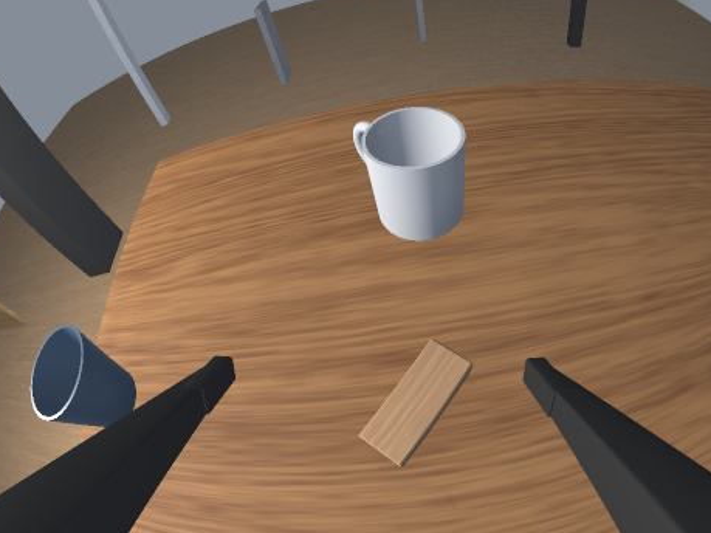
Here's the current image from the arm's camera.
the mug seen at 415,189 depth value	9.9 in
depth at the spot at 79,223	56.1 in
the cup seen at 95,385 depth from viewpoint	8.9 in
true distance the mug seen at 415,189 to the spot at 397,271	2.8 in
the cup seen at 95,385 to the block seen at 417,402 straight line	9.7 in
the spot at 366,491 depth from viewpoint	8.1 in
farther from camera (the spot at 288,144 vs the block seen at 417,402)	The spot at 288,144
